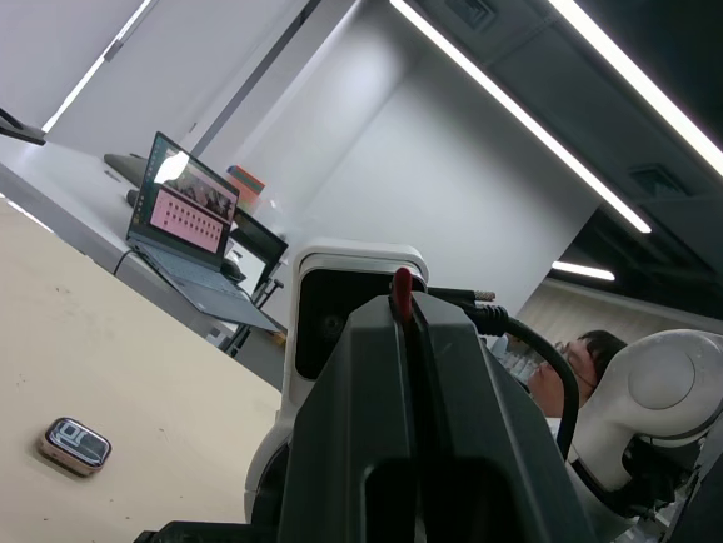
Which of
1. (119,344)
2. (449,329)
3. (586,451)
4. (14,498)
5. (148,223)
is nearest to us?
(449,329)

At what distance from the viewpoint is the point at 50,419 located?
315mm

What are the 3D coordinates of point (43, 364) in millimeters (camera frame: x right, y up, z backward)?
(-236, -69, -360)

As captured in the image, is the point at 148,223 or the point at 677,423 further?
the point at 148,223

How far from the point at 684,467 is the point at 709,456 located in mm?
66

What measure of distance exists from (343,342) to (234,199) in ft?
4.723

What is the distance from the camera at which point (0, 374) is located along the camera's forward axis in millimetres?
319

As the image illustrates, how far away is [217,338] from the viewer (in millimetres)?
995

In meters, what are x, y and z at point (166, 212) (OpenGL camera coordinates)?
(-0.456, 0.138, -1.139)

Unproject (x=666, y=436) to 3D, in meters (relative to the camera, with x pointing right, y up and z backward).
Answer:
(0.171, -0.092, -0.273)

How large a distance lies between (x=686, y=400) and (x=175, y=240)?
1.115 metres

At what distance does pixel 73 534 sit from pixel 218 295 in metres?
0.896

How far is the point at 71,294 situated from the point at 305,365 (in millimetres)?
432

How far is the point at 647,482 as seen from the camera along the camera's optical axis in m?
0.289

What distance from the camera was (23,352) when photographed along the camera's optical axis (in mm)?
357

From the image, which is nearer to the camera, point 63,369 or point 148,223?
point 63,369

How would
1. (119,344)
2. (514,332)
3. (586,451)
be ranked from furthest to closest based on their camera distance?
(119,344) → (586,451) → (514,332)

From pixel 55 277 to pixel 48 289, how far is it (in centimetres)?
4.0

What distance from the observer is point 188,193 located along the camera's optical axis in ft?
4.005

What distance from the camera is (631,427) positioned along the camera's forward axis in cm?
28.8

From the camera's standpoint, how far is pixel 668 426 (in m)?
0.268

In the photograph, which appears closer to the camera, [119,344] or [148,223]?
[119,344]

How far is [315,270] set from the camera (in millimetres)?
162
